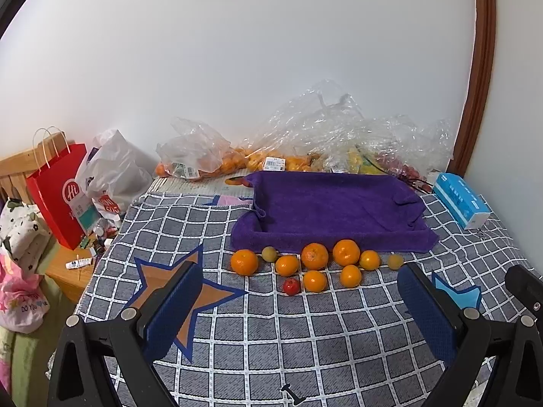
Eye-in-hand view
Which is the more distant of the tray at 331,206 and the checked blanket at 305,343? tray
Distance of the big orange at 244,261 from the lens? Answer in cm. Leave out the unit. 32.5
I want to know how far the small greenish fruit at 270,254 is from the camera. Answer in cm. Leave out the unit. 35.2
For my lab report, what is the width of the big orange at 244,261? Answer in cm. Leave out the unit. 4.2
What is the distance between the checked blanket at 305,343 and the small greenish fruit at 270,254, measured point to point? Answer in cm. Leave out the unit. 15.0
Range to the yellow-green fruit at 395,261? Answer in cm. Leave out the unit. 35.6
